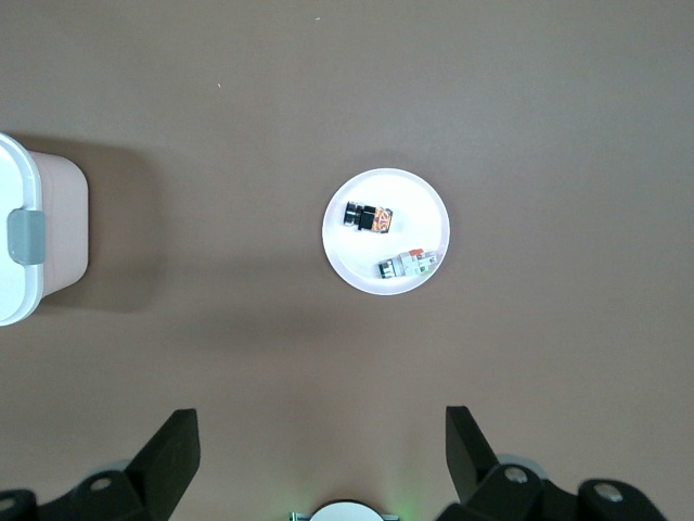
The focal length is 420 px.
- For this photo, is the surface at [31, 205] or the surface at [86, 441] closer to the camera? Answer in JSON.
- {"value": "surface at [31, 205]"}
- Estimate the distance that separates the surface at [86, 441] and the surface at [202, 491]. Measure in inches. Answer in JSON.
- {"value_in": 8.5}
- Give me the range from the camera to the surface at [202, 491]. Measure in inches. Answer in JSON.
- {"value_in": 28.3}
